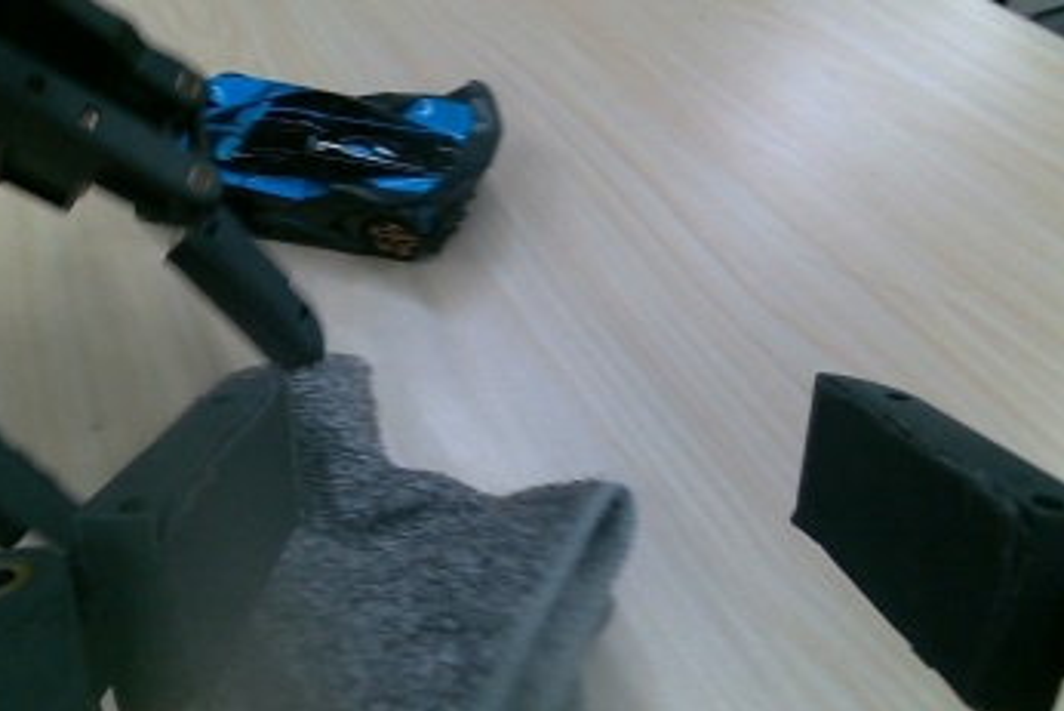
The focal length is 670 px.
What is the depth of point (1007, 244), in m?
0.25
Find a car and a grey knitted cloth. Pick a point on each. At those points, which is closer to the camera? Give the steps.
Car: at (352, 173), depth ≈ 23.7 cm
Grey knitted cloth: at (432, 607), depth ≈ 11.3 cm
Depths: 11.3 < 23.7
Answer: grey knitted cloth
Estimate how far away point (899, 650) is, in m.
0.17
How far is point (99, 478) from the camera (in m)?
0.21
